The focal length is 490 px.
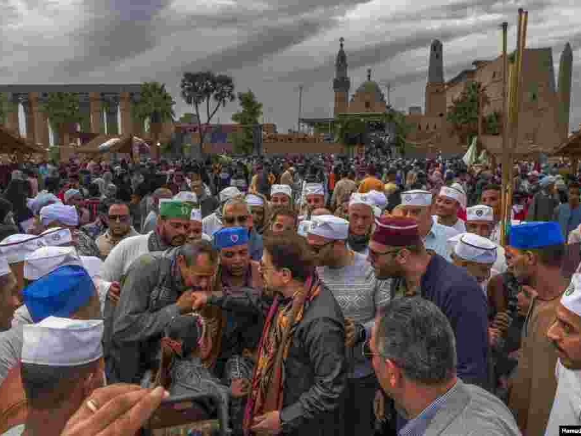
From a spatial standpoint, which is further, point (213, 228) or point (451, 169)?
point (451, 169)

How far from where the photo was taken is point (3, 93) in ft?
261

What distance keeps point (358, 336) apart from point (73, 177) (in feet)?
41.1

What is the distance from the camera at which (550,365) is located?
2.68 metres

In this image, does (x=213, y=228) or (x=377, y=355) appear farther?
(x=213, y=228)

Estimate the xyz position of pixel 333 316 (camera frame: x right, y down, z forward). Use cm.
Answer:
(25, 56, 280)

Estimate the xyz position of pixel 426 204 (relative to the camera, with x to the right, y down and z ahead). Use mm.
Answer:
(1495, -147, 5337)

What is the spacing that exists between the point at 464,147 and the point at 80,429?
7174cm

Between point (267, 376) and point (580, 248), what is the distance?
392 cm

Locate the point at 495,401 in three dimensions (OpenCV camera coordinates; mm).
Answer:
(793, 709, 1873)

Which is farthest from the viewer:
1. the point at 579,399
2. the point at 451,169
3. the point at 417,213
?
the point at 451,169

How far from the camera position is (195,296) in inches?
117

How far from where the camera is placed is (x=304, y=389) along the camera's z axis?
112 inches

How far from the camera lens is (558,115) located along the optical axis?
62129mm

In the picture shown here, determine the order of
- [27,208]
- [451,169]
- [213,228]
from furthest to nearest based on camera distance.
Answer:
1. [451,169]
2. [27,208]
3. [213,228]

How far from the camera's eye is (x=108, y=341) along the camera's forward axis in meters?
3.54

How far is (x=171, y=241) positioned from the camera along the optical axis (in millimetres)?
4519

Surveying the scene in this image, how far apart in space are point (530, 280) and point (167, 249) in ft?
9.43

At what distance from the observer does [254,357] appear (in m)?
3.30

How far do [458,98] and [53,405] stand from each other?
205ft

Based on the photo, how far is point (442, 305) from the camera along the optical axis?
284cm

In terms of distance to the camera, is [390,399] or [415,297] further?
[390,399]

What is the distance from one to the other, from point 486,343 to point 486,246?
63.8 inches
